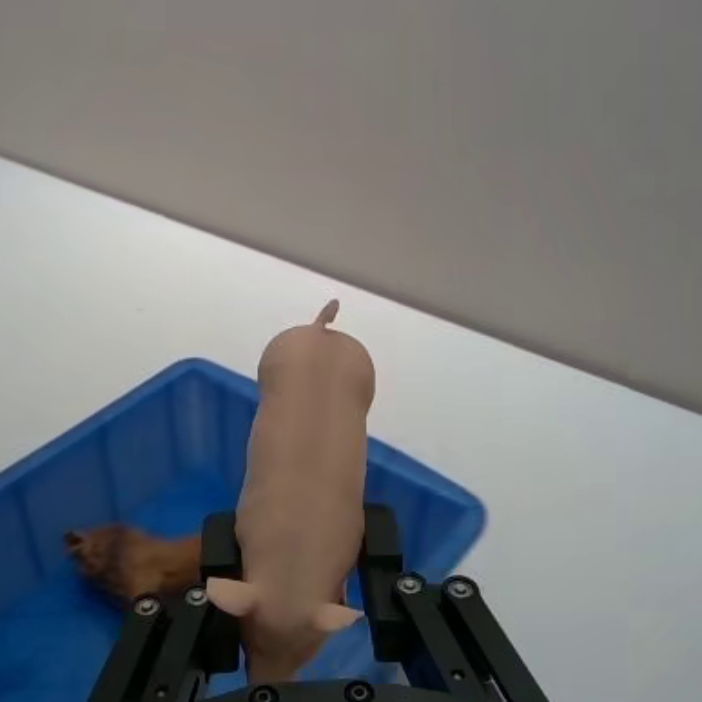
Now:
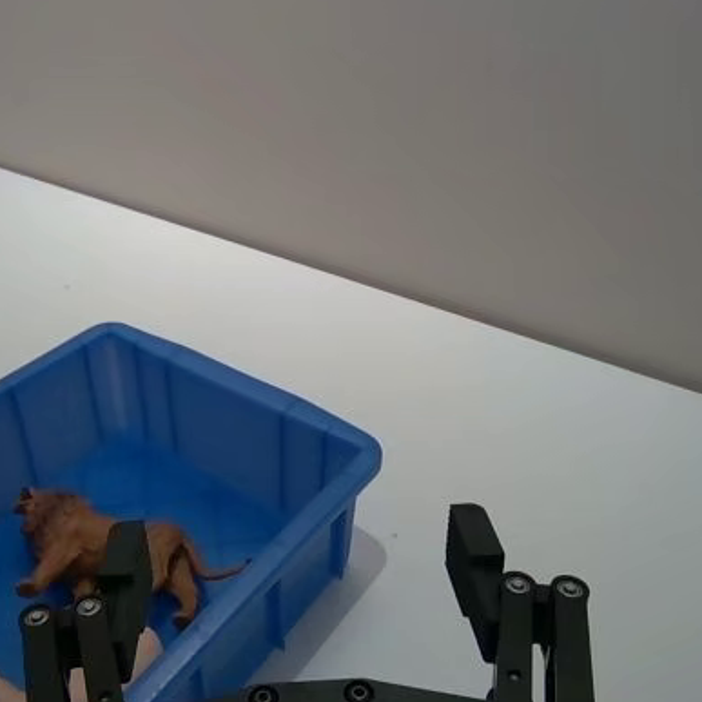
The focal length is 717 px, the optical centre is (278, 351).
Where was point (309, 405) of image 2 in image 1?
[407, 457]
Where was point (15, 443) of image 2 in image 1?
[100, 481]
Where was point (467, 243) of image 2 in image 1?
[543, 280]
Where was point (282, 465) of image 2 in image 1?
hidden
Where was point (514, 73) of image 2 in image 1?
[608, 111]
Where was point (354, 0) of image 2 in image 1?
[441, 30]
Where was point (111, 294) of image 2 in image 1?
[176, 316]
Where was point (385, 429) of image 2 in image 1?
[465, 473]
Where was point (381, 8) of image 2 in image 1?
[470, 38]
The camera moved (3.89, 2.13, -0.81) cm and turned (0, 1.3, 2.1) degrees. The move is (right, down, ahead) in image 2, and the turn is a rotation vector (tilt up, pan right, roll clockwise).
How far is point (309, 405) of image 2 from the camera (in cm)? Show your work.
Match in image 1: (407, 457)
Lens distortion: small
Corrected for the turn = (407, 457) rotated by (0, -1.3, -2.1) degrees = (394, 452)
Disparity in x = 394 - 309 = 85 px
Pixels from centre = 394 - 278 = 116 px
Depth = (focal length * move right - pixels from centre * move ahead) / disparity = (717 * 3.89 - 116 * (-0.81)) / 85 = (2789.13 - (-93.96)) / 85 = 2883.09 / 85 = 33.9 cm
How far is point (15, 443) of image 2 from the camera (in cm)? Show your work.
Match in image 1: (100, 481)
Lens distortion: small
Corrected for the turn = (100, 481) rotated by (0, -1.3, -2.1) degrees = (88, 489)
Disparity in x = 88 - 15 = 73 px
Pixels from centre = 88 - 278 = -190 px
Depth = (focal length * move right - pixels from centre * move ahead) / disparity = (717 * 3.89 - (-190) * (-0.81)) / 73 = (2789.13 - 153.9) / 73 = 2635.23 / 73 = 36.1 cm
